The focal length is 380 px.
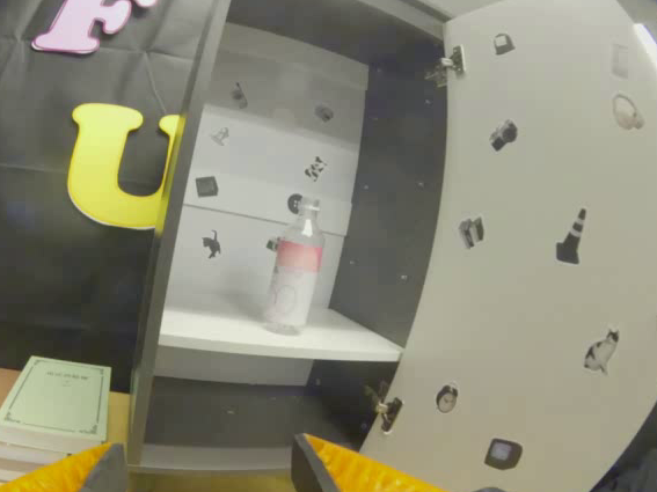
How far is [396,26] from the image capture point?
567mm

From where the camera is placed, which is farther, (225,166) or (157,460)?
(225,166)

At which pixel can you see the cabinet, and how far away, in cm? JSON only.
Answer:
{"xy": [280, 188], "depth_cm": 74.9}

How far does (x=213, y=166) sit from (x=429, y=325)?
50.7 cm

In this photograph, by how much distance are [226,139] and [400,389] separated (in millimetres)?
604

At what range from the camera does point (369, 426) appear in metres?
0.571

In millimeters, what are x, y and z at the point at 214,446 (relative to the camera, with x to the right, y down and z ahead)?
(-150, 349, 470)

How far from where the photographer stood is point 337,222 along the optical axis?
0.811m

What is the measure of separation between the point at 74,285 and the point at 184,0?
1.027 meters

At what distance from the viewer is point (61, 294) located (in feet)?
2.252

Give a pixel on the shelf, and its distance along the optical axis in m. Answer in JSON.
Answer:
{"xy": [269, 336], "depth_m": 0.487}

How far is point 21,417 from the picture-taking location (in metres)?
0.360

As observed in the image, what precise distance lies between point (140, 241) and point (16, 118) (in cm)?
48.6

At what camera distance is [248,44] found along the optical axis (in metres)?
0.695

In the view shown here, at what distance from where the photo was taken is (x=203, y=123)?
0.669 metres

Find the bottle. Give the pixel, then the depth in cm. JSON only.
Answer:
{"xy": [293, 266], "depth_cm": 51.9}

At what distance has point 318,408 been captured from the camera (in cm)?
69.5

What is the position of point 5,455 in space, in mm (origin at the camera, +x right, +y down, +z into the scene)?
(-459, 379, 313)

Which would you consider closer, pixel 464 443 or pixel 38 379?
pixel 464 443
